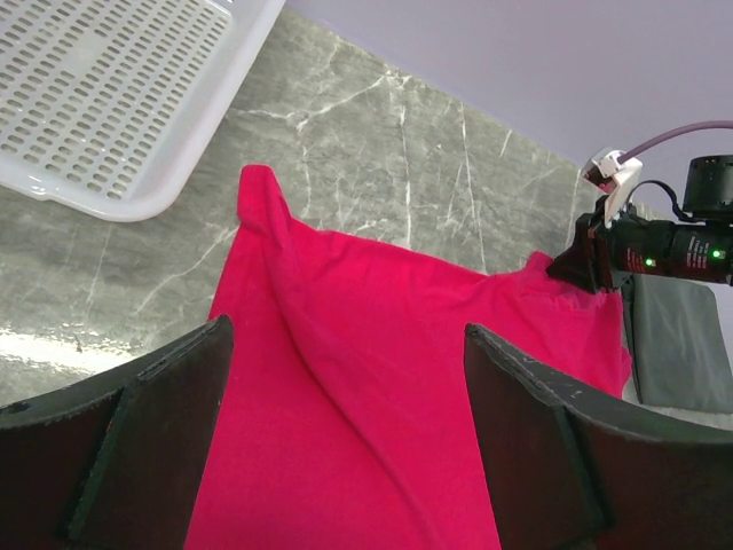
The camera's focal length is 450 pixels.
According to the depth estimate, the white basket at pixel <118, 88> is three hundred ninety-eight millimetres from the camera.
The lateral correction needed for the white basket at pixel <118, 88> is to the left.
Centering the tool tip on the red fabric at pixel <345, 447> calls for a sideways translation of thirteen millimetres left.
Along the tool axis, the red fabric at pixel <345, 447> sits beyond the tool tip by fifty-seven millimetres.
